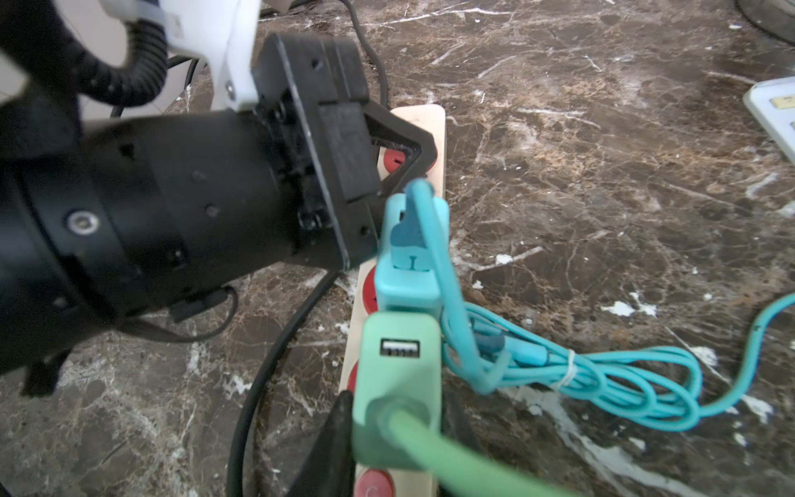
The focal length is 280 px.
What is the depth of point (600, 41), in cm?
24.4
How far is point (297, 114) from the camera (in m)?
0.078
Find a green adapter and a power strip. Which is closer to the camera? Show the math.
Green adapter: at (398, 377), depth: about 7.9 cm
Power strip: at (429, 118), depth: about 20.1 cm
Comparison: 7.9 < 20.1
Answer: green adapter
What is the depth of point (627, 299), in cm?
14.9
